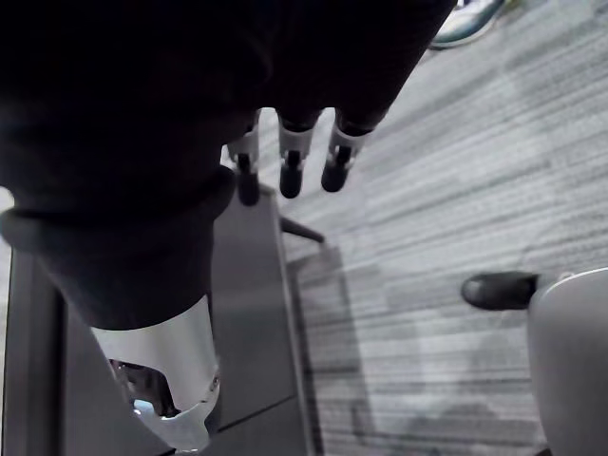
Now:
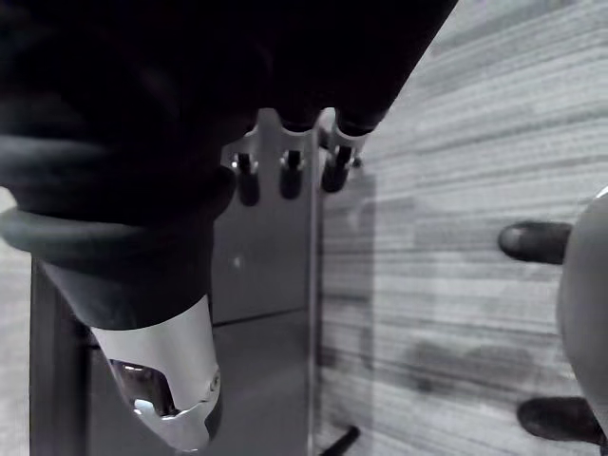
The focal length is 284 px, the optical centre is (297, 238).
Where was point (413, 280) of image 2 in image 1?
[397, 344]
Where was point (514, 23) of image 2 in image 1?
[426, 115]
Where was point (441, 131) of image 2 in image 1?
[389, 204]
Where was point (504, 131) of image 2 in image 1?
[440, 199]
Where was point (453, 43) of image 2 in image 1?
[379, 136]
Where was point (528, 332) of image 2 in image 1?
[513, 379]
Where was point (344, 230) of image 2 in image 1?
[320, 302]
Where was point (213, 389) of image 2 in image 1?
on the gripper
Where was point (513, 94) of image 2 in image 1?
[439, 169]
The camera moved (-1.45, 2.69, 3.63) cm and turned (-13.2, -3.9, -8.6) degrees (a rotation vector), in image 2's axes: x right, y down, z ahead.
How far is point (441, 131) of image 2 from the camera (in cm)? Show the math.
In image 1: (389, 204)
Lens distortion: small
Corrected for the turn = (389, 204) rotated by (13.2, 3.9, 8.6) degrees = (426, 150)
Shift in y = 150 - 131 = 19 px
Pixels from centre = 150 - 238 = -88 px
Depth = (focal length * move down - pixels from centre * move ahead) / shift = (284 * 2.69 - (-88) * 3.63) / 19 = (763.96 - (-319.44)) / 19 = 1083.4 / 19 = 57.0 cm
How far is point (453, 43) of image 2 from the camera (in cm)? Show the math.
In image 1: (379, 136)
Lens distortion: small
Corrected for the turn = (379, 136) rotated by (13.2, 3.9, 8.6) degrees = (433, 68)
Shift in y = 68 - 43 = 25 px
Pixels from centre = 68 - 238 = -170 px
Depth = (focal length * move down - pixels from centre * move ahead) / shift = (284 * 2.69 - (-170) * 3.63) / 25 = (763.96 - (-617.1)) / 25 = 1381.06 / 25 = 55.2 cm
